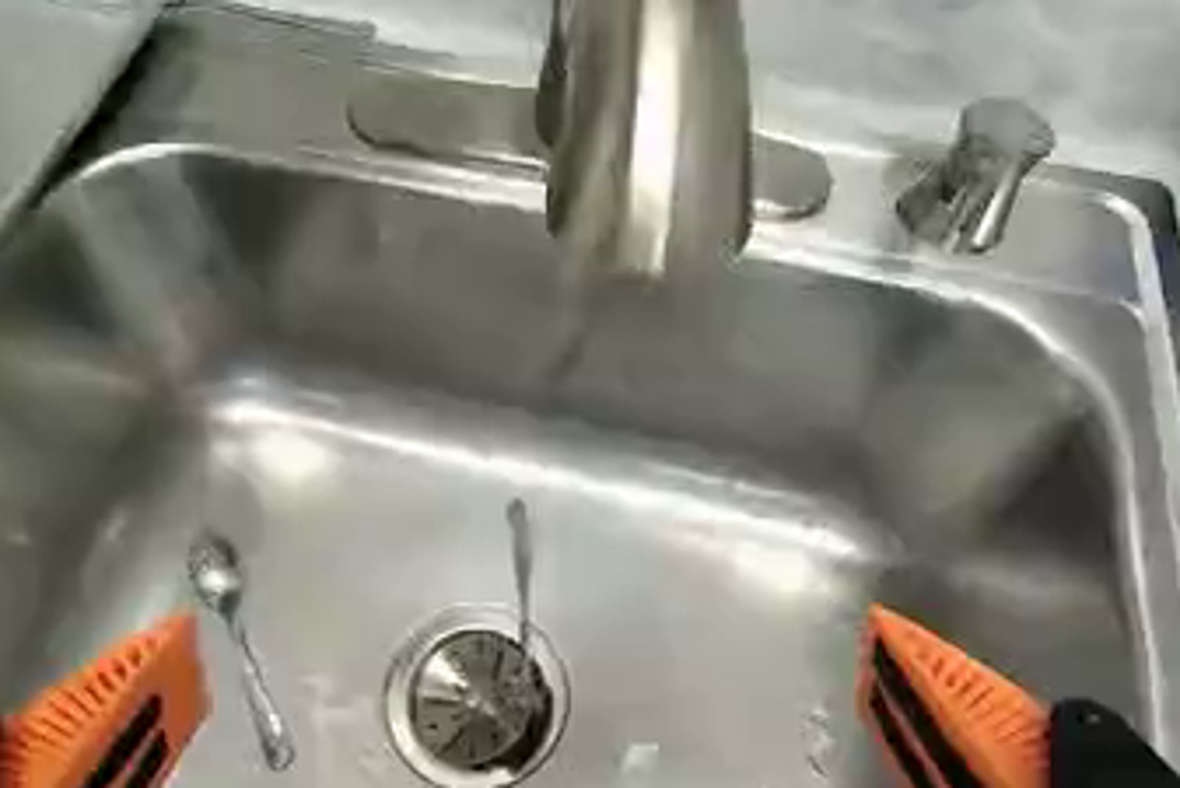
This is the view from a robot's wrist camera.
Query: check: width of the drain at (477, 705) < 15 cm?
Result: Yes
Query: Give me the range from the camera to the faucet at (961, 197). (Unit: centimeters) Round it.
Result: 40 cm
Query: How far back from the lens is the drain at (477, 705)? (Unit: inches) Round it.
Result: 21 in
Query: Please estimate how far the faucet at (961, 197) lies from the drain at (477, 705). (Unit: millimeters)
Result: 391 mm
